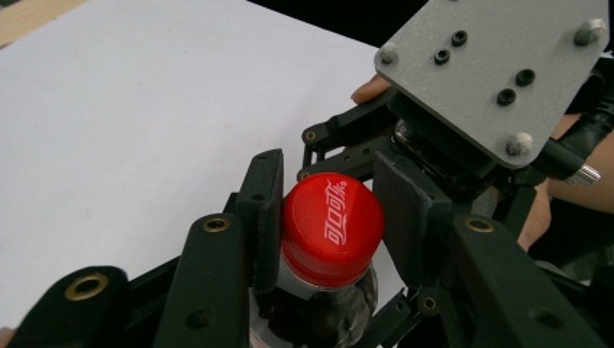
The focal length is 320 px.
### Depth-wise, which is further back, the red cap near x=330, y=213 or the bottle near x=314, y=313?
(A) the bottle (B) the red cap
A

